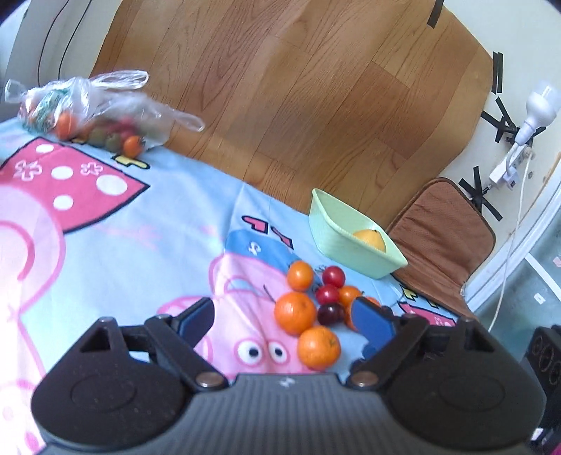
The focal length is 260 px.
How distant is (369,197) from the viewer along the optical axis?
534 mm

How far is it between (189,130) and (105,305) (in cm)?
36.1

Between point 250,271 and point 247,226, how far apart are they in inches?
3.38

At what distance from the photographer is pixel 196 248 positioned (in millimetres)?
246

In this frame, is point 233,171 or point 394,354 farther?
point 233,171

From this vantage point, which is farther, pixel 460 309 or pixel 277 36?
pixel 460 309

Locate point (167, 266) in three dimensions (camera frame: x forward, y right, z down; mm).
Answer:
(207, -103, 23)

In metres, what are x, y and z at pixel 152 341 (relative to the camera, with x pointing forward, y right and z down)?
(0.075, -0.045, 0.034)

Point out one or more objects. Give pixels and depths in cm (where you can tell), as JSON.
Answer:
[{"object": "clear plastic bag", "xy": [88, 105]}, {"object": "pale green basket", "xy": [337, 231], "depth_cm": 35.6}, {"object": "yellow lemon", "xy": [372, 240], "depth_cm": 39.1}, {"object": "brown cushion", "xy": [438, 238], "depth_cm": 57.1}]

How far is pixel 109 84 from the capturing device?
26.7cm

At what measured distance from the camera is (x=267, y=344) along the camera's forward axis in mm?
201

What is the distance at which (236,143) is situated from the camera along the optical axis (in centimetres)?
46.0

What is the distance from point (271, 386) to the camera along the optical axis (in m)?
0.057

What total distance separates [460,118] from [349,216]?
0.323 metres

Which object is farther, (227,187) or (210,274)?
(227,187)

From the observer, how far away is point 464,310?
540 millimetres

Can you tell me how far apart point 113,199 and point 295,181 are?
1.150 feet

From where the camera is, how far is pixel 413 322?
0.089 m
